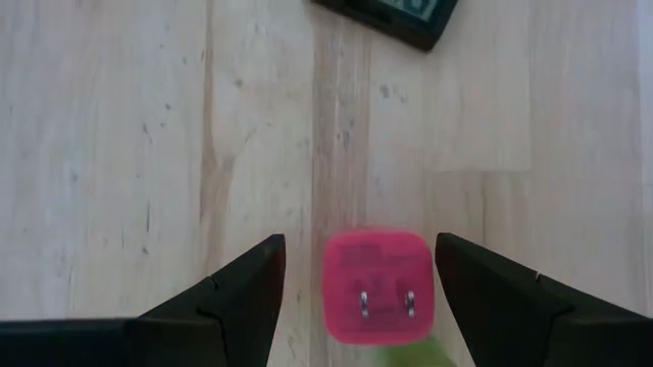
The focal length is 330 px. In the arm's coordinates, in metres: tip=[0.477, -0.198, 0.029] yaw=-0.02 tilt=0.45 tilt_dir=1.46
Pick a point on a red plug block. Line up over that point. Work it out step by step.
Red plug block: at (378, 271)
Spot straight below the gripper: (359, 244)
Offset right in the image ≈ 0.004 m
Offset up in the image ≈ -0.007 m
Image right, in the arm's axes = (cos(yaw), sin(yaw)) = (cos(-0.02), sin(-0.02)) = (1.000, -0.020)
Image up, in the arm's axes = (-sin(yaw), cos(yaw)) = (0.020, 1.000)
Move = offset right × image right + offset up × image up = 0.004 × (1.000, -0.020) + (-0.007) × (0.020, 1.000) = (0.004, -0.007) m
New position = tip + move = (0.477, -0.198) + (0.004, -0.007) = (0.481, -0.205) m
Distance to move = √(0.004² + (-0.007)²) = 0.008 m
Lined up to begin with (within 0.02 m)? 0.008 < 0.02, so yes
